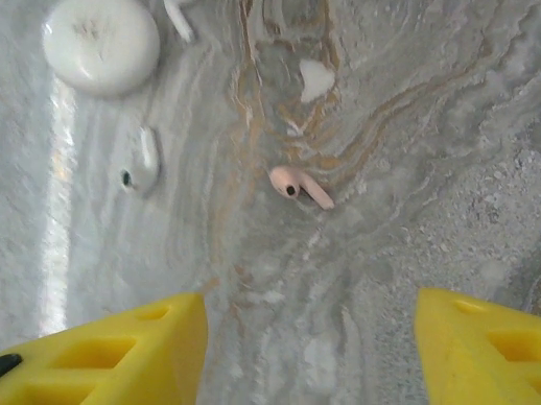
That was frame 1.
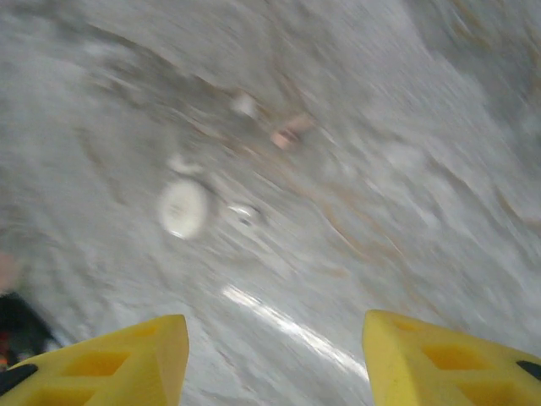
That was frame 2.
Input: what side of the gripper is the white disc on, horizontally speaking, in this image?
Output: left
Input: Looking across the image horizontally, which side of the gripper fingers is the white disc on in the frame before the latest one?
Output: left
